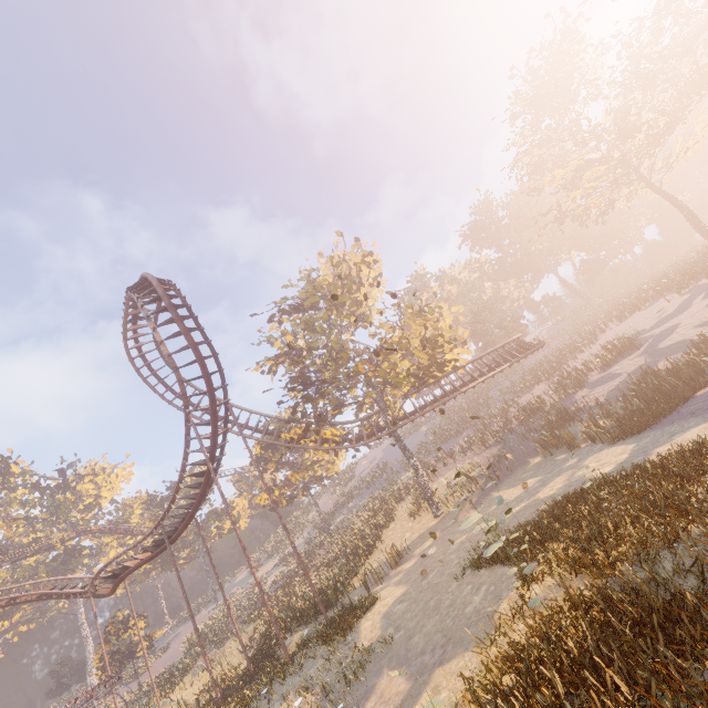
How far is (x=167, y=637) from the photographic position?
182 ft

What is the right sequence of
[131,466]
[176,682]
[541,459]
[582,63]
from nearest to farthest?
[541,459] → [176,682] → [582,63] → [131,466]

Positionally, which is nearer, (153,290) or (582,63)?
(153,290)

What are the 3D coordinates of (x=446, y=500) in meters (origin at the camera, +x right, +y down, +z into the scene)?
(6.69, 10.62, 25.64)

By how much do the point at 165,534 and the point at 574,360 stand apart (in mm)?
39403

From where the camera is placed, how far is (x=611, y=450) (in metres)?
14.5

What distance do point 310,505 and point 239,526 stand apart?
43.9ft

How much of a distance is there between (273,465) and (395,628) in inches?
1374

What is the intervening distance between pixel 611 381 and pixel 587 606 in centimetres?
2209

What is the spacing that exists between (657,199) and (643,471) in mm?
93064

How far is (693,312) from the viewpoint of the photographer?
79.9 feet

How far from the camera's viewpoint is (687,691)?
352 centimetres

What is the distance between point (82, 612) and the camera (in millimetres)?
54688

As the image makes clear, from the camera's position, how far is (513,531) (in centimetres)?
1167

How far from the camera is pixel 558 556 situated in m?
8.03

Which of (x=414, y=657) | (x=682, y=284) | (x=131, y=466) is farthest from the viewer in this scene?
(x=131, y=466)

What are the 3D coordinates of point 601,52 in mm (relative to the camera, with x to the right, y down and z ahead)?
(23878, -29113, 34188)

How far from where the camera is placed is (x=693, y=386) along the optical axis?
594 inches

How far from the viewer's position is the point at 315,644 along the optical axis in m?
14.2

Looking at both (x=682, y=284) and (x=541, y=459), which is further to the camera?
(x=682, y=284)

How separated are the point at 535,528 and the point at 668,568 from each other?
5.05 metres

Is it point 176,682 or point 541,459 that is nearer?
point 541,459

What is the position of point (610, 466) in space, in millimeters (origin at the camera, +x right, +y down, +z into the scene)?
(9173, 4022, 12680)
